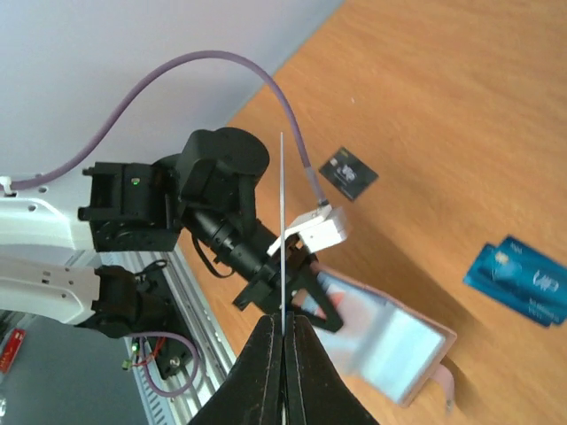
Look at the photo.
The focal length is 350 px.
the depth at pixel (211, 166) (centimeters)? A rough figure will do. Roughly 29 cm from the viewpoint.
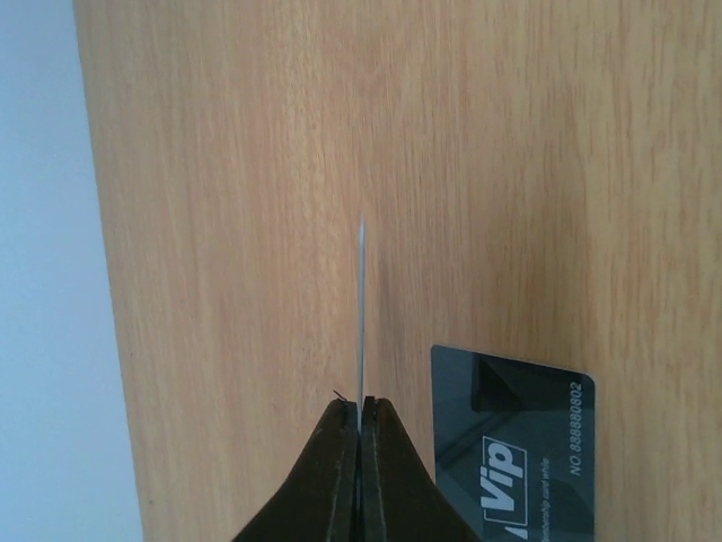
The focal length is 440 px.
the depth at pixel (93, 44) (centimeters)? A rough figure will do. Roughly 37 cm from the viewpoint.
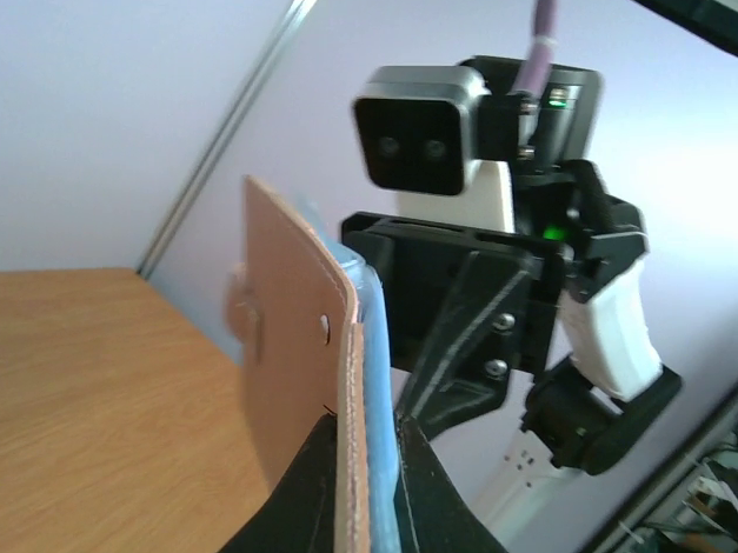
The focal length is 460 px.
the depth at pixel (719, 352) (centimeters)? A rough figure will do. Roughly 72 cm from the viewpoint.
